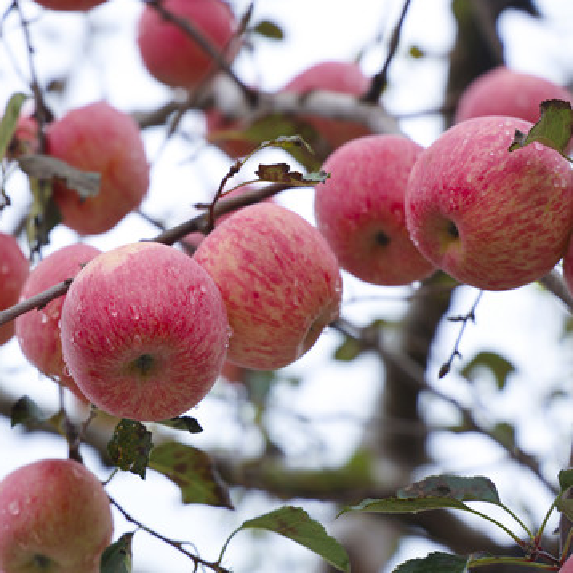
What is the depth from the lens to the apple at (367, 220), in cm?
177.3
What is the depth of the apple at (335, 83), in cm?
218.9
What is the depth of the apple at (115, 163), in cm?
192.5
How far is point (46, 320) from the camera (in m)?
1.74
